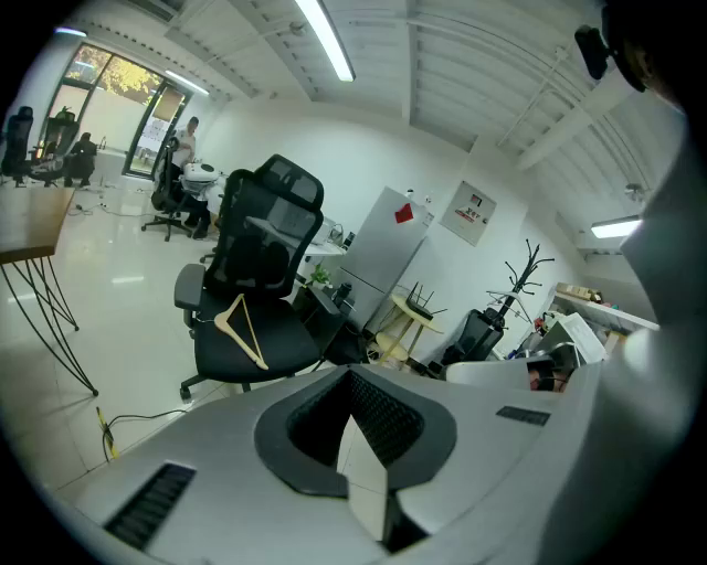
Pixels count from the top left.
How far do you reckon the spot at (x=359, y=211) is from the spot at (x=350, y=193) in metres? Number only.
0.27
From the camera's viewpoint, is the spot at (x=383, y=256) closer in than the spot at (x=330, y=125)?
yes
What distance is the spot at (x=398, y=344) from the camera at in metres? Number only.
1.71
Estimate the camera's range to the spot at (x=359, y=211). Give it in metres. Number only.
2.02
Ranking the spot at (x=350, y=193) and the spot at (x=367, y=263) by distance from the camera, which comes out farther?
spot at (x=350, y=193)
